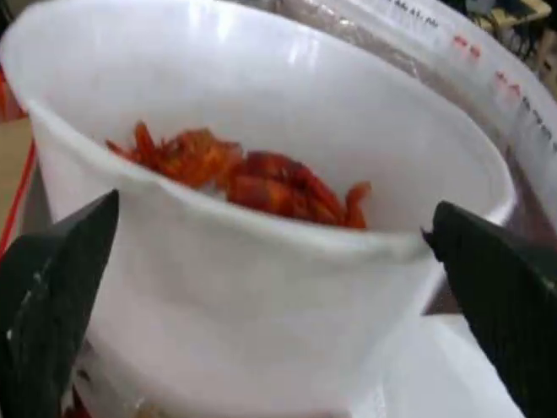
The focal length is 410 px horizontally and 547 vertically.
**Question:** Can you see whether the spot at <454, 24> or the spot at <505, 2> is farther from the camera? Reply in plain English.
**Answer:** It would be the spot at <505, 2>.

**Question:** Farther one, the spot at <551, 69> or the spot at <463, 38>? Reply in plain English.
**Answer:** The spot at <551, 69>, I'd say.

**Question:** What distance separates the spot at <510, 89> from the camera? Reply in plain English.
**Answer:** Roughly 27.9 centimetres.

